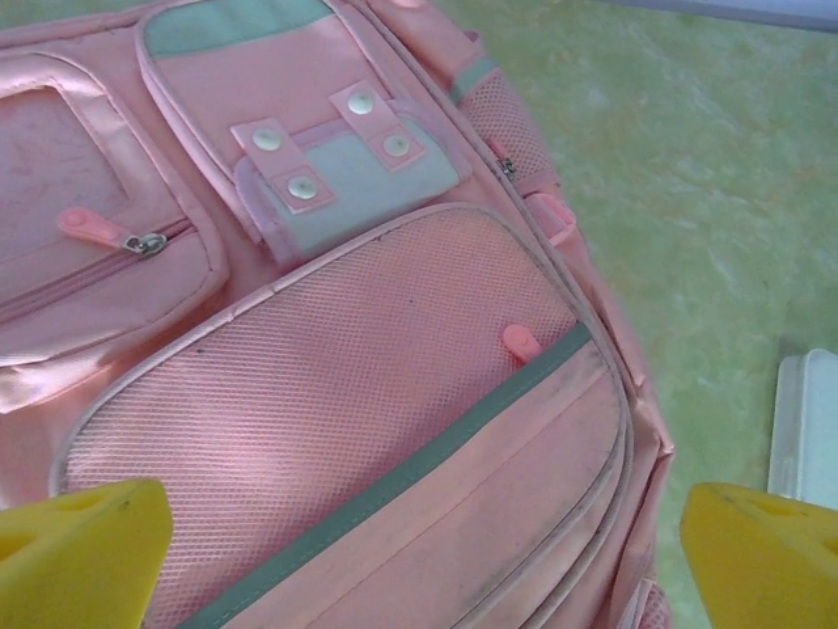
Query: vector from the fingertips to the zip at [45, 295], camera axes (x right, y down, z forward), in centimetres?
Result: (-15.3, -3.7, 11.1)
